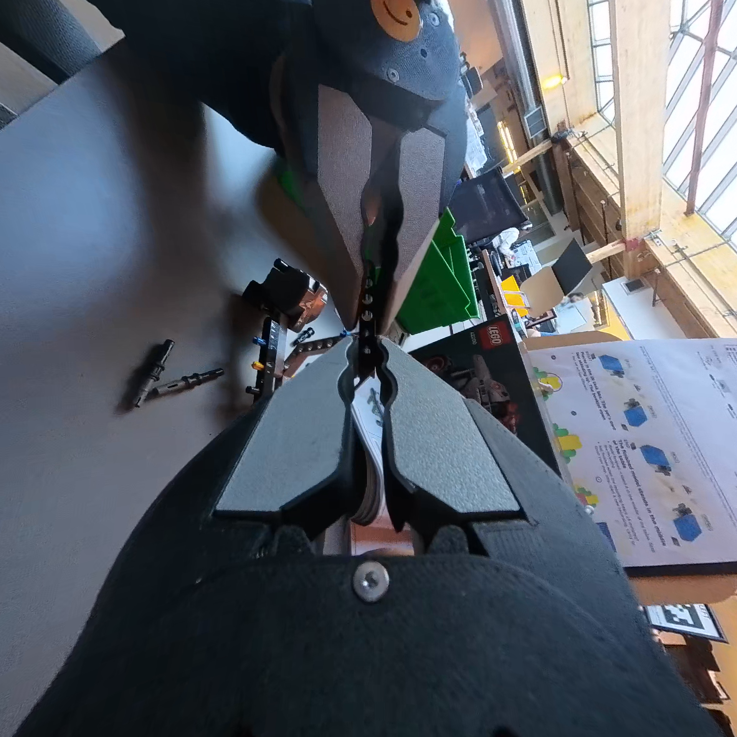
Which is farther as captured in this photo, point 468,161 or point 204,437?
point 468,161

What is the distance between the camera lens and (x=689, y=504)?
1.195ft

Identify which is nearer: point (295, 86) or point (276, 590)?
point (276, 590)

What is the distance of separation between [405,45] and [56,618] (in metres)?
0.272

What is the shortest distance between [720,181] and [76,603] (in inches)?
319.78

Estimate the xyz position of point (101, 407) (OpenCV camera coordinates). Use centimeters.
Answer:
(-12.1, 1.8, 14.1)

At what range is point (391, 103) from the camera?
0.146 meters

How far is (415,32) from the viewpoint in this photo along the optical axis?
0.144 m

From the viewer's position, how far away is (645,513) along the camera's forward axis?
0.366 meters

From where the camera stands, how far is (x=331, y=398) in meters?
0.095

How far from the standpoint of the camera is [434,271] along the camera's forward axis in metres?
0.370

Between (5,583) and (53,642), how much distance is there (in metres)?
0.027

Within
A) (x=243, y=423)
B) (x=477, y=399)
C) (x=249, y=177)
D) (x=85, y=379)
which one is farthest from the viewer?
(x=477, y=399)

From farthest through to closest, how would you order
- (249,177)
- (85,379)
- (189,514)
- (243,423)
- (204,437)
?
(249,177) → (204,437) → (85,379) → (243,423) → (189,514)

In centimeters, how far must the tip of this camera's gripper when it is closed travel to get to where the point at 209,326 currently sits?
11.3

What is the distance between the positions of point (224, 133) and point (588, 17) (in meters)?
7.980

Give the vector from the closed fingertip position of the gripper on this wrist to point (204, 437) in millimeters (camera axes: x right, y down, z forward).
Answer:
(-92, 53, 21)

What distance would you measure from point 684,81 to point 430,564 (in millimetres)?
7811

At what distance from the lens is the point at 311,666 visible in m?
0.041

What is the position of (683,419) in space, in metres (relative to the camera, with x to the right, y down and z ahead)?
(0.418, 0.068, 0.410)

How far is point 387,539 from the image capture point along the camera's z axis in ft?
0.876

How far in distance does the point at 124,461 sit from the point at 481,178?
206.4 centimetres

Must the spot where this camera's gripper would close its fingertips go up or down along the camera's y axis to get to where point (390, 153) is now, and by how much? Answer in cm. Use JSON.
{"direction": "up", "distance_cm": 8.9}

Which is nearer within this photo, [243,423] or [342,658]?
[342,658]

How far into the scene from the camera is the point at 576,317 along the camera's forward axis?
4970 mm

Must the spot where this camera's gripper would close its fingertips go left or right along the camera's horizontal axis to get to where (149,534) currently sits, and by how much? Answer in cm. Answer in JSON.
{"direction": "left", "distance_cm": 4.2}

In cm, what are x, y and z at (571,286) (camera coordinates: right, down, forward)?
(124.3, -50.4, 189.1)
